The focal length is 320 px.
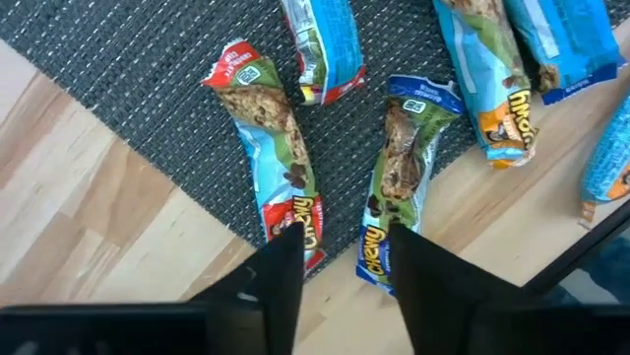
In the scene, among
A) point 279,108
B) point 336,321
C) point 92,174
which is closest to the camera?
point 279,108

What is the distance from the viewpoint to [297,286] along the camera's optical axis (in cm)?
8.8

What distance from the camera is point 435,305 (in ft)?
0.23

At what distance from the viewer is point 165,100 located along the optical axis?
16.6 cm

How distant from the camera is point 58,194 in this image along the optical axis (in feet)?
0.58

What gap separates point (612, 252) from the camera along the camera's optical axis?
23.3 centimetres

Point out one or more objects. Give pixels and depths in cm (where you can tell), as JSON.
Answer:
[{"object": "red-and-green bar", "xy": [307, 219]}, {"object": "blue bar", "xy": [403, 169], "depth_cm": 16.9}]

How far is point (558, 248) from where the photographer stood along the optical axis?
226 mm

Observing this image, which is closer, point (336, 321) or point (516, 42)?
point (516, 42)

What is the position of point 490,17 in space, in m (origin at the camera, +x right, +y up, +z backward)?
(0.078, 0.074, -0.143)

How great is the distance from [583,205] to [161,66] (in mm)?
264

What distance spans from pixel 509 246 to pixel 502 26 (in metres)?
0.15

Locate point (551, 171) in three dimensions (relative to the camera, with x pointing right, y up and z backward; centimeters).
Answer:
(15.1, 0.6, -20.3)

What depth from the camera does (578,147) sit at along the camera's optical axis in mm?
199

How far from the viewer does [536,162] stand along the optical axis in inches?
7.87

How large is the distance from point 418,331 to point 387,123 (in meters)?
0.12

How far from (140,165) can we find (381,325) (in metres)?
0.20
